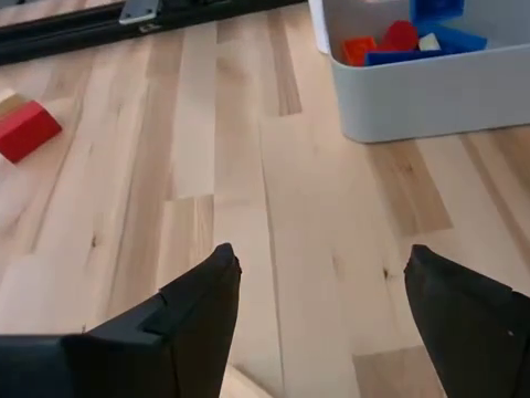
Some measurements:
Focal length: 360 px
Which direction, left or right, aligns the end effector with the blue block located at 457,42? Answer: right
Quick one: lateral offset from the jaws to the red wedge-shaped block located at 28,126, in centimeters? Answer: For the red wedge-shaped block located at 28,126: 27.6 centimeters left.
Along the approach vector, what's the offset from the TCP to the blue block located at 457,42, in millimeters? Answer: The blue block located at 457,42: 254 millimeters.
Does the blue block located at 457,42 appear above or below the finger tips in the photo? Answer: In the photo, the blue block located at 457,42 is above the finger tips.
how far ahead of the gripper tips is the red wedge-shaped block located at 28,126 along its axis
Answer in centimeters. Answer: Estimated 26.8 centimeters.
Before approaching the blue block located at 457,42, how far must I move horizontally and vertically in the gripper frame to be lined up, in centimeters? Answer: The alignment correction needed for the blue block located at 457,42 in the gripper frame is 14.2 centimeters right and 8.2 centimeters up.
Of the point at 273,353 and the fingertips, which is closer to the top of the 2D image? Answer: The fingertips are nearer the top of the 2D image than the point at 273,353.
